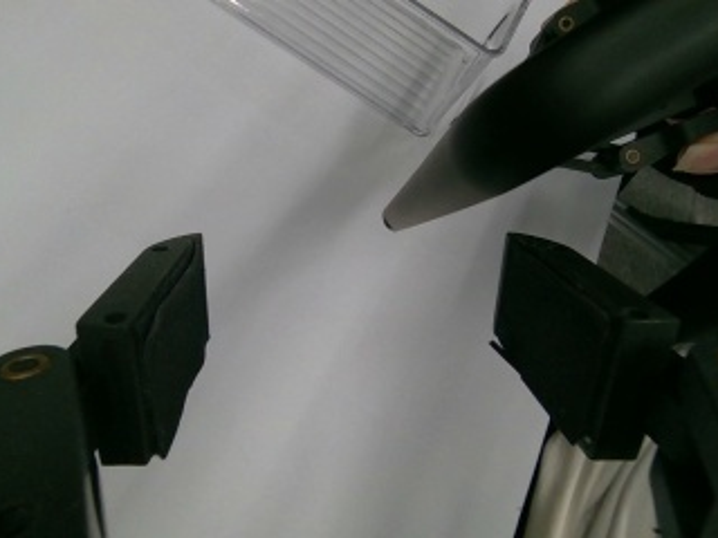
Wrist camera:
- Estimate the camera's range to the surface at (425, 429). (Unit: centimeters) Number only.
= 24.4
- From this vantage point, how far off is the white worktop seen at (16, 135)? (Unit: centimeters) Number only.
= 22.0
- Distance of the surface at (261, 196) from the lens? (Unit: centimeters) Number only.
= 25.6
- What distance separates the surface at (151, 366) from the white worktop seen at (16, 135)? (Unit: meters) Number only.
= 0.212
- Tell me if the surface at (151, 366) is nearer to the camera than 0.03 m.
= No
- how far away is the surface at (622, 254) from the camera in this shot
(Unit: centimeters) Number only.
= 135.1
